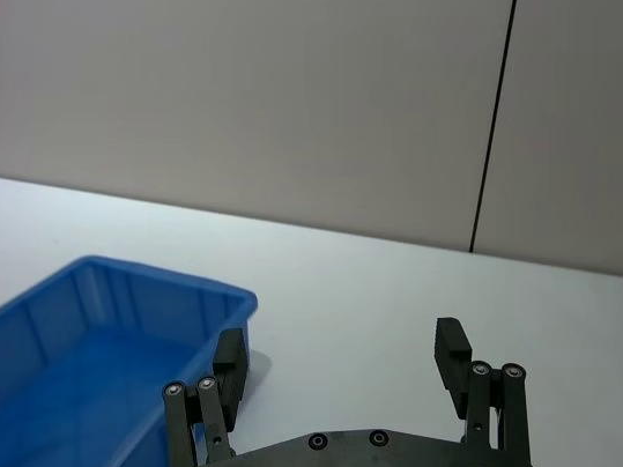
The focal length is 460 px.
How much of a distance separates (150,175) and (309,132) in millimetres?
263

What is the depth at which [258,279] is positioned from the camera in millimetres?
515

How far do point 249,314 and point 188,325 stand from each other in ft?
0.26

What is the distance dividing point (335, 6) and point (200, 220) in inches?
12.93

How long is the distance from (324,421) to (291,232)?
299 mm

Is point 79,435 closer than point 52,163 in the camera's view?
Yes

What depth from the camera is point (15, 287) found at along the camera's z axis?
0.50m

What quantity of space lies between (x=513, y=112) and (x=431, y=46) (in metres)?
0.11

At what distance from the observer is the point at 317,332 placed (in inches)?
17.17

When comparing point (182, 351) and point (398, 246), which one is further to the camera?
point (398, 246)

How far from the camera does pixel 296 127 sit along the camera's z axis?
57.2 cm

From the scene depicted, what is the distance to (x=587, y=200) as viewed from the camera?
0.49 m

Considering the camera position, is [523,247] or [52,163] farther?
[52,163]

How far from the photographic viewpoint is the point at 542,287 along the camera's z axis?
496mm

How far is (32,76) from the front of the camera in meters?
0.67

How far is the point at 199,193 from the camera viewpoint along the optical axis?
2.190ft

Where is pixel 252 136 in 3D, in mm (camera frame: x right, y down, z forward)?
(-77, -127, 597)

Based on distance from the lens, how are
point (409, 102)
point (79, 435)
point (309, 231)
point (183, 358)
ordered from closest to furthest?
point (79, 435), point (183, 358), point (409, 102), point (309, 231)

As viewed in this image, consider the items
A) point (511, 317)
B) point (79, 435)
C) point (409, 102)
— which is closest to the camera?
point (79, 435)

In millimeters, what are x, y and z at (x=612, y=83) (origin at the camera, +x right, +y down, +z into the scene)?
(299, -149, 435)

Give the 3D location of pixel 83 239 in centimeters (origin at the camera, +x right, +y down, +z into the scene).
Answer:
(-29.1, 0.8, 59.0)

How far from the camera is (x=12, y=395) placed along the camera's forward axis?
1.190ft

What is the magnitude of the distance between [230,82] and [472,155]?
0.31 metres
